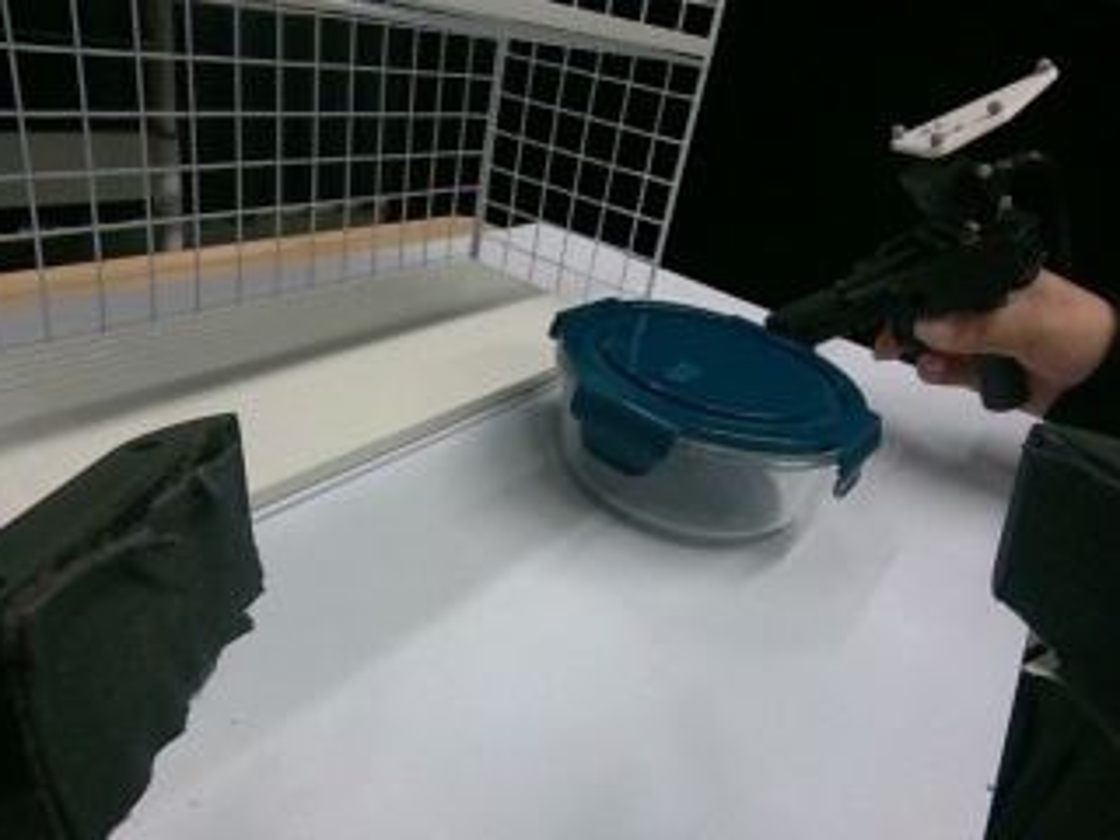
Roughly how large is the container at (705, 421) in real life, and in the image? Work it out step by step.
Physical size: about 13.9 cm
Edge pixels: (560, 394), (864, 464)
Apparent size = sqrt((864 - 560)^2 + (464 - 394)^2) = 312 px
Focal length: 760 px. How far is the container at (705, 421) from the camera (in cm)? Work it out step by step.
Depth = focal length * physical size / apparent size = 760 * 13.9 / 312 = 33.9 cm
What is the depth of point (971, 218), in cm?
37.9
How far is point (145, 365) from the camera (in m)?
0.36
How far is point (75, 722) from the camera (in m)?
0.06
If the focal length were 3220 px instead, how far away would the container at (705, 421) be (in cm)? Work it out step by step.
Depth = focal length * physical size / apparent size = 3220 * 13.9 / 312 = 143.5 cm
